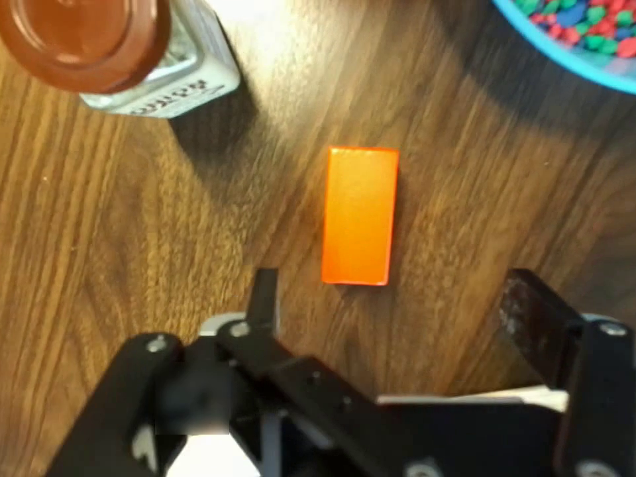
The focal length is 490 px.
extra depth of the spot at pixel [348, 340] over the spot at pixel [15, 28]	5.4 in
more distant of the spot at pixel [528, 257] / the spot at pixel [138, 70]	the spot at pixel [528, 257]
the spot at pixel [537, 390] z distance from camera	10.0 in
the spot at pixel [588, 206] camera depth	9.4 in
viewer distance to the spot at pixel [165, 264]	9.7 in
